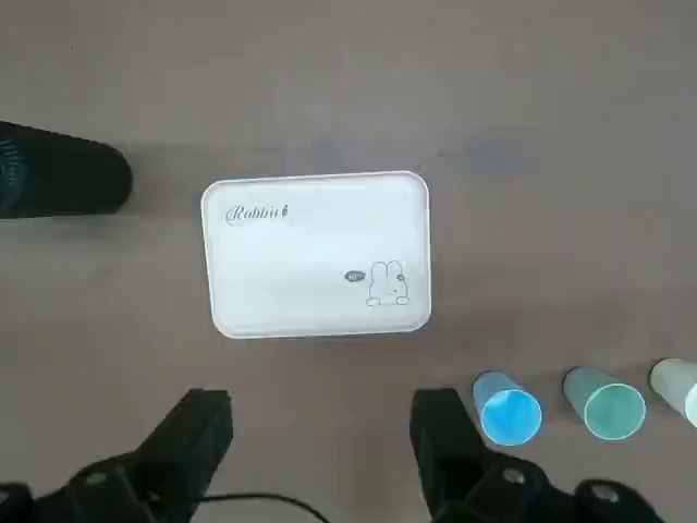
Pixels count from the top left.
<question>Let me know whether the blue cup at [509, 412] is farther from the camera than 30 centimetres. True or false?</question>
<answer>True</answer>
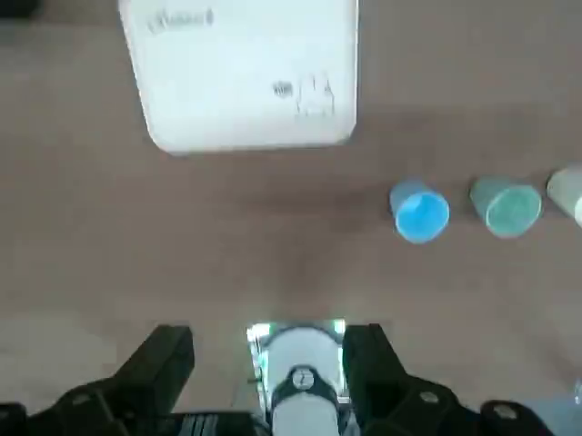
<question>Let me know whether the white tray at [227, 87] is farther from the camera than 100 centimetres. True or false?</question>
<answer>False</answer>
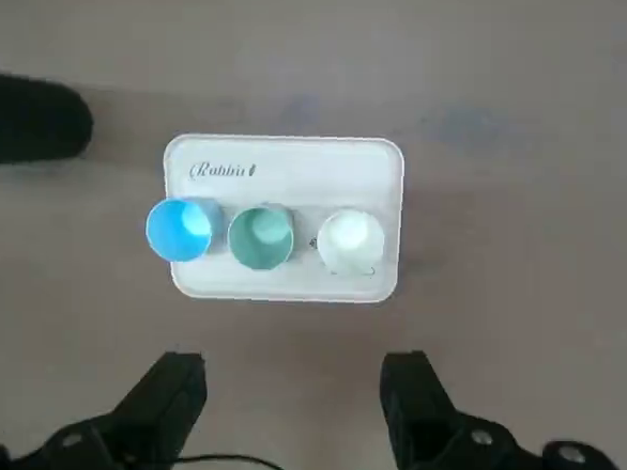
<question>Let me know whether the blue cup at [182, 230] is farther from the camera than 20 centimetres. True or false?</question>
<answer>True</answer>
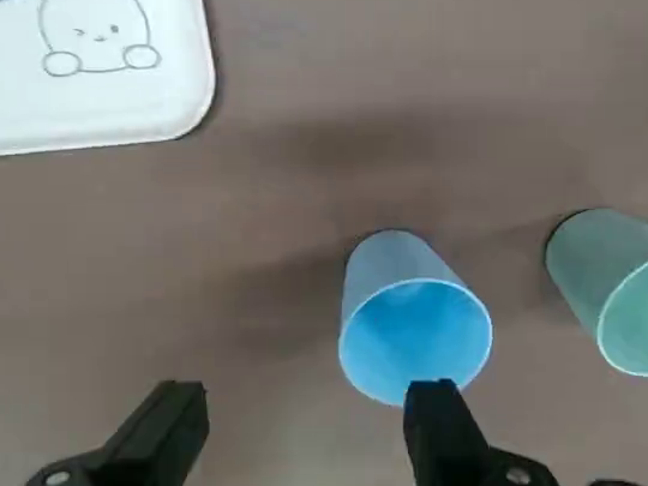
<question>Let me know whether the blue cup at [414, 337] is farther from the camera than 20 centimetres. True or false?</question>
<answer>True</answer>
